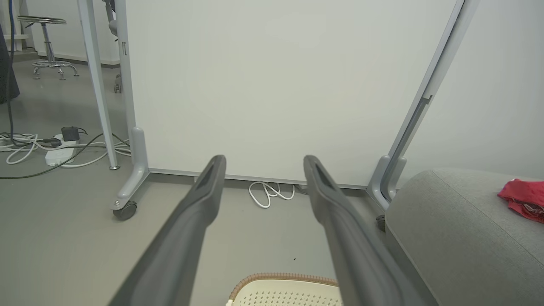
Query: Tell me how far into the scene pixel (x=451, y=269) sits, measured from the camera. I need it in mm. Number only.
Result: 429
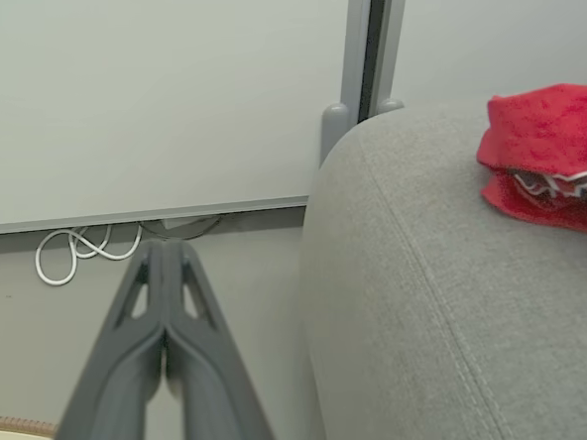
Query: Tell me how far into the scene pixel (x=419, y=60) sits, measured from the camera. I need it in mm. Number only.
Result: 756
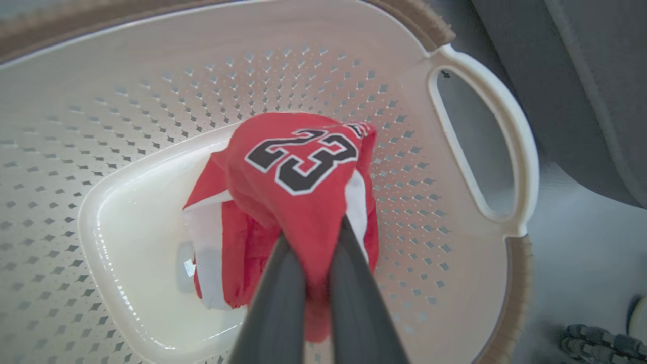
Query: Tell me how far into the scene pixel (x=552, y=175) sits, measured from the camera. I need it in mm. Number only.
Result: 348
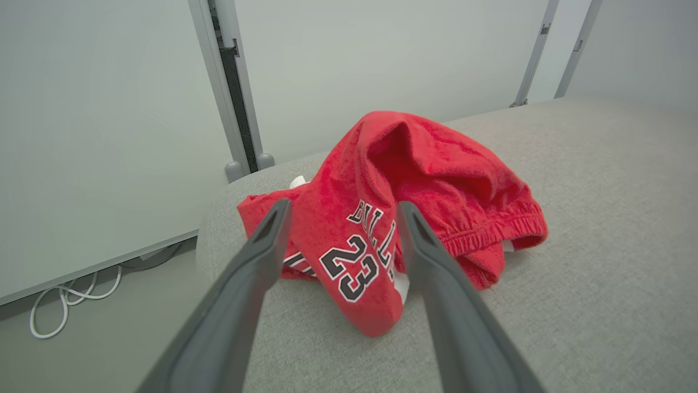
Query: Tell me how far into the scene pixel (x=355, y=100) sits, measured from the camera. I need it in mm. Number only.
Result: 712
